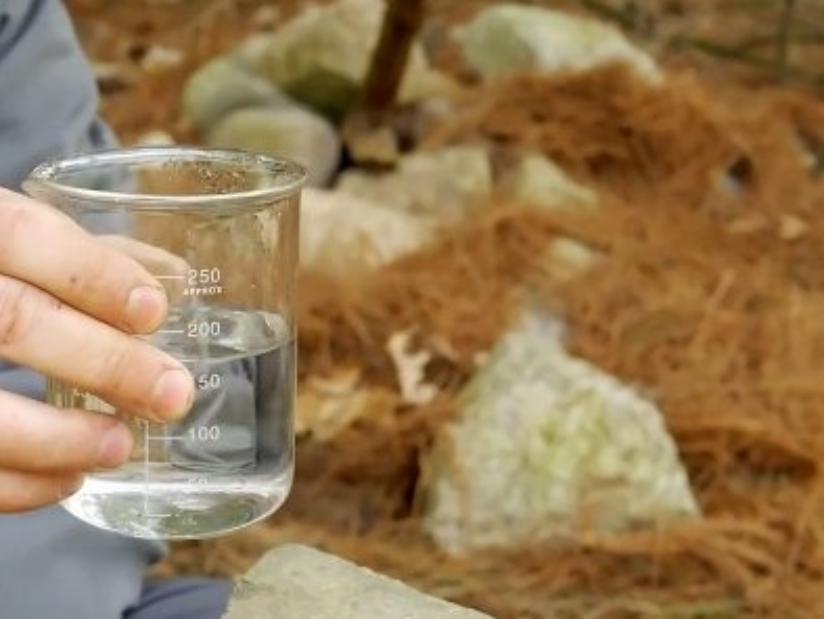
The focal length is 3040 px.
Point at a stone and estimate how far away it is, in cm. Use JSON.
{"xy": [548, 452], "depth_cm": 150.2}
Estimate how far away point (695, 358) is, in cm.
169.7
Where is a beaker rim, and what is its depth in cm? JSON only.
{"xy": [168, 201], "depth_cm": 74.3}
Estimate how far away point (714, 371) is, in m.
1.678
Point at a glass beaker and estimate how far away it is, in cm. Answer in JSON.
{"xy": [203, 331], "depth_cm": 77.3}
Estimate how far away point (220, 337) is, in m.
0.774
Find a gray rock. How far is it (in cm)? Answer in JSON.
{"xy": [427, 182], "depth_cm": 202.7}
